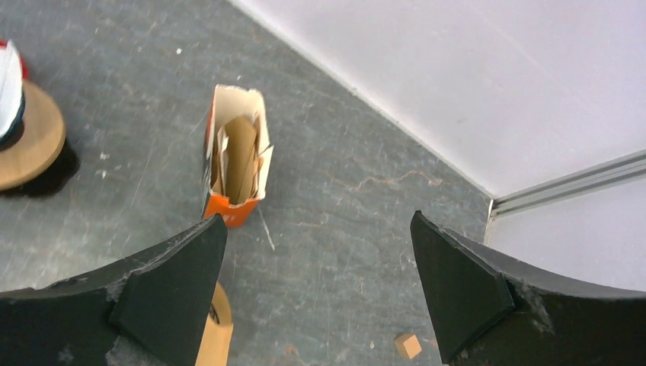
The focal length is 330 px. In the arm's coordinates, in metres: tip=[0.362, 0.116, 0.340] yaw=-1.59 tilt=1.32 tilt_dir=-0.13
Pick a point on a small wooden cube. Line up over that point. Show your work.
Small wooden cube: pixel (407, 343)
Going straight down, the gripper lands at: (223, 289)
Gap right in the image ≈ 0.264 m
Gap up in the image ≈ -0.069 m
Image right, in the arm's axes = (cos(yaw), sin(yaw)) = (cos(-1.59), sin(-1.59)) = (-0.019, -1.000)
Image up, in the arm's axes = (-sin(yaw), cos(yaw)) = (1.000, -0.019)
Move = gap right · image right + gap up · image up = 0.264 · (-0.019, -1.000) + (-0.069) · (1.000, -0.019) = (-0.074, -0.263) m
Goal = tip + move = (0.362, 0.116) + (-0.074, -0.263) = (0.288, -0.147) m
Distance to move = √((-0.074)² + (-0.263)²) = 0.273 m
Lined up to begin with (within 0.02 m)? 0.273 ≥ 0.02, so no
